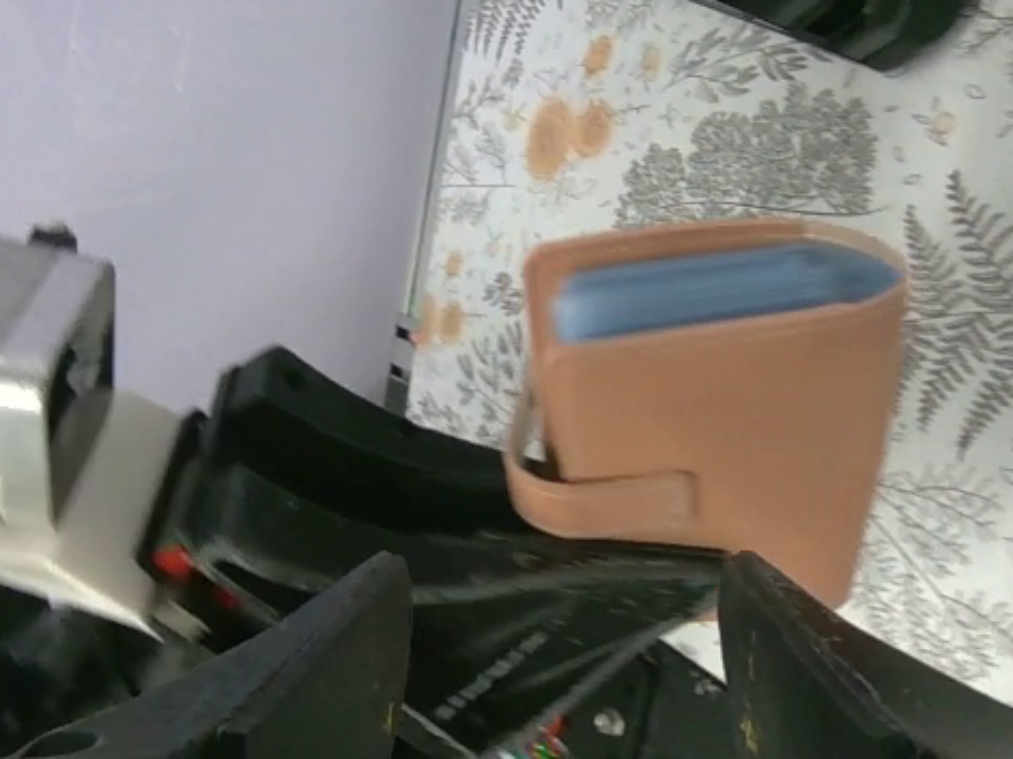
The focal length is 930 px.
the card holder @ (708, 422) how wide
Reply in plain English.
Roughly 7.9 cm.
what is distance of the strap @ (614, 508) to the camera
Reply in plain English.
I'd estimate 20.5 cm.
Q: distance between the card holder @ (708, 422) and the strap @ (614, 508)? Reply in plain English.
Around 2.9 cm, point to point.
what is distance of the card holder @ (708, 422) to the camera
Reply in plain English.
The camera is 19.3 cm from the card holder @ (708, 422).
